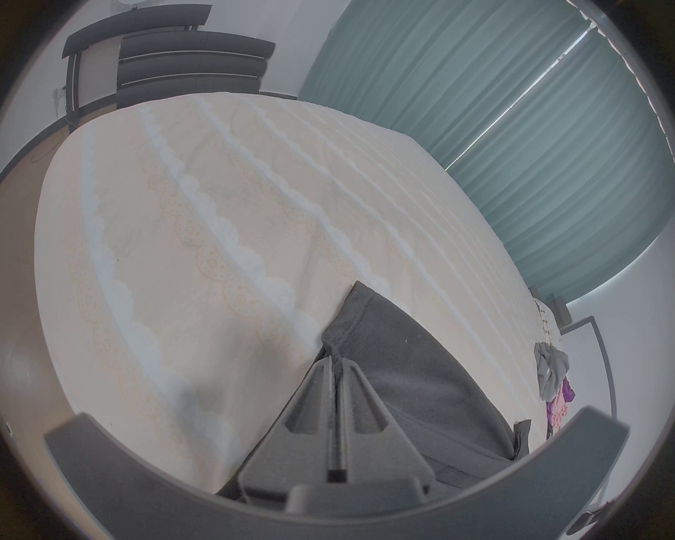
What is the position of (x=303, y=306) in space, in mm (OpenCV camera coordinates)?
(-22, 24, 118)

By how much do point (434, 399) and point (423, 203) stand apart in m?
0.342

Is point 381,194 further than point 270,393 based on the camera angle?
Yes

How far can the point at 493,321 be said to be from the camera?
275mm

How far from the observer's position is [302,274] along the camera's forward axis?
0.129m

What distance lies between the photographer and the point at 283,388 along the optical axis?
8.8 cm

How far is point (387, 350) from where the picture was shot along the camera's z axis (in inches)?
5.07

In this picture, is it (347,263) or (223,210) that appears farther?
(347,263)

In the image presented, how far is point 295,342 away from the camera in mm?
104

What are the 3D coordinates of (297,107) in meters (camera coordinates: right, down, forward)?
(-0.082, -0.337, 0.297)

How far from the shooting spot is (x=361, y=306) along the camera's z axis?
13.3cm

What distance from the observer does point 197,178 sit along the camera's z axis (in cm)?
11.8

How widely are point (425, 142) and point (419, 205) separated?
135.8 cm

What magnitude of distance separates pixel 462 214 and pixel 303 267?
24.32 inches

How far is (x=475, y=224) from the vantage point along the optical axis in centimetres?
58.2

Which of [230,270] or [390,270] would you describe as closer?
[230,270]

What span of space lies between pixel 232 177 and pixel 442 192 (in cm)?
59.1

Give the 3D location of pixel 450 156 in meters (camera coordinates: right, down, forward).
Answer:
(0.875, -0.873, 1.128)

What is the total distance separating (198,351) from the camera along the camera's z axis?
0.247 feet

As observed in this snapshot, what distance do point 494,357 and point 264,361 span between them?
34.2 centimetres

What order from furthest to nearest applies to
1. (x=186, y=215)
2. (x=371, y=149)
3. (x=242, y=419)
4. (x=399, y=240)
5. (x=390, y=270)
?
(x=371, y=149)
(x=399, y=240)
(x=390, y=270)
(x=186, y=215)
(x=242, y=419)

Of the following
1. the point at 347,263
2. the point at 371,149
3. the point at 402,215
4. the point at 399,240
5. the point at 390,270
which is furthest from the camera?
the point at 371,149

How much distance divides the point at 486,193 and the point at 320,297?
162.2 centimetres
